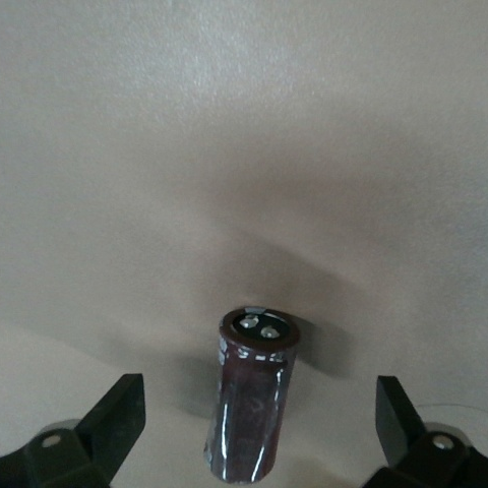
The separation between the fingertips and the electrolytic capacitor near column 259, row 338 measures 39 millimeters.
